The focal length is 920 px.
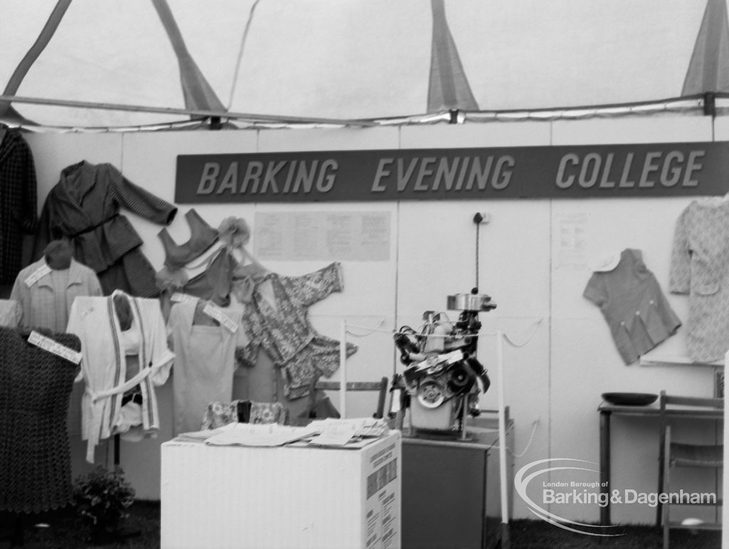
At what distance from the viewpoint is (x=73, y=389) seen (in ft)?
17.5

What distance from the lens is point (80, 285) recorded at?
5.59 m

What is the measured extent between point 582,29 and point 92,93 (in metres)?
2.95

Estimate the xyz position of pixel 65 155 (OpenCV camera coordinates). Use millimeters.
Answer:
(-2039, -814, 6266)

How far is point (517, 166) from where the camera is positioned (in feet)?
18.3

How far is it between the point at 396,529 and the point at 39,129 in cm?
465

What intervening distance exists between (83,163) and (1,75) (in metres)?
0.81

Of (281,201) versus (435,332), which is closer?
(435,332)

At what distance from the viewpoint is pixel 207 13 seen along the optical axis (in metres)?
5.18

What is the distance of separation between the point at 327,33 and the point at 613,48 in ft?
5.23

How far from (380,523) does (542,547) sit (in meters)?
2.37

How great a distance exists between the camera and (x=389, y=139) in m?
5.81

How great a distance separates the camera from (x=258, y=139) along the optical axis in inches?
237

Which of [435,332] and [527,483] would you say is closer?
[435,332]

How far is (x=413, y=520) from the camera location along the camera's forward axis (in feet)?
13.6

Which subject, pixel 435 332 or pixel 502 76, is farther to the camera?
pixel 502 76

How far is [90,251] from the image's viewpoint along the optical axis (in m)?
5.97

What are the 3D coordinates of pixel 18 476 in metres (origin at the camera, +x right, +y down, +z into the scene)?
(-1.65, 0.96, 4.36)

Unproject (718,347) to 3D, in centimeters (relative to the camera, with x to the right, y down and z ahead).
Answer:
(201, 41, 522)

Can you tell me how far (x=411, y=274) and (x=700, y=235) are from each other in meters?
1.70

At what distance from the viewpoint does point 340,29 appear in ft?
17.0
